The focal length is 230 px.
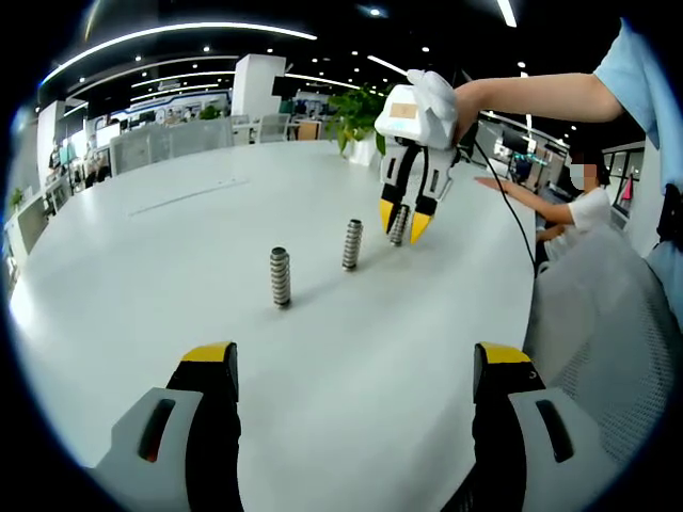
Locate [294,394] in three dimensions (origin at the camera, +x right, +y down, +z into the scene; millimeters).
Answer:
(-38, 98, 126)

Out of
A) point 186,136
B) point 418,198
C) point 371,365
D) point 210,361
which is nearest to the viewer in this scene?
point 210,361

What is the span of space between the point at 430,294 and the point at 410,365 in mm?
93

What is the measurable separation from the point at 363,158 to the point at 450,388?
703 mm

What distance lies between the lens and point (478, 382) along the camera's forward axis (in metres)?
0.075

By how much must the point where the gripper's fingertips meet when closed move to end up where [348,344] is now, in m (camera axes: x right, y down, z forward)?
(-0.005, 0.017, 0.053)

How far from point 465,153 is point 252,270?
1.896 meters

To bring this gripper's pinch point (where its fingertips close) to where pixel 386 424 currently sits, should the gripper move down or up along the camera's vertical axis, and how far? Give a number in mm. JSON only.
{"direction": "down", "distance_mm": 56}

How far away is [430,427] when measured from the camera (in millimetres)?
111

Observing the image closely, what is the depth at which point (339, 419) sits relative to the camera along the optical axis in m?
0.115

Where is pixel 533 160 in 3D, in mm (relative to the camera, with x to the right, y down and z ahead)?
(4067, -1978, 3528)

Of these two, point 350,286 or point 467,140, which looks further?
point 467,140

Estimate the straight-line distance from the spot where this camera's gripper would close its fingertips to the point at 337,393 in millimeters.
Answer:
45

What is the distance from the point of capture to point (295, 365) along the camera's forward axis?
0.478 ft

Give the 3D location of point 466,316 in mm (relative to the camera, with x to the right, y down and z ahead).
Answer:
(121, 70, 206)

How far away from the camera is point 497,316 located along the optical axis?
0.208 metres

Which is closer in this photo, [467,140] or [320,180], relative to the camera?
[320,180]

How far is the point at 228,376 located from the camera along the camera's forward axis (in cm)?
7.2

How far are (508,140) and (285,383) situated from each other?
5567 mm

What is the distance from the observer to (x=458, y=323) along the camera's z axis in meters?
0.196

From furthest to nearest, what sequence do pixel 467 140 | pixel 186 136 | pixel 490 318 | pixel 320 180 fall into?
pixel 467 140, pixel 186 136, pixel 320 180, pixel 490 318

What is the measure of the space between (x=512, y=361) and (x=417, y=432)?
0.085m

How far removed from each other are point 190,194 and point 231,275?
30.6 centimetres

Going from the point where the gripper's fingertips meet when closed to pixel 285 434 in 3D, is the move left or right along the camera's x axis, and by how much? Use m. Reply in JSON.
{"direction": "left", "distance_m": 0.044}

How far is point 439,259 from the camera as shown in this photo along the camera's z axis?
0.291 metres

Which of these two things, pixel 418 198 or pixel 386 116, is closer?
pixel 386 116

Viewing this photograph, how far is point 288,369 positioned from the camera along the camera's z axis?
14.2 cm
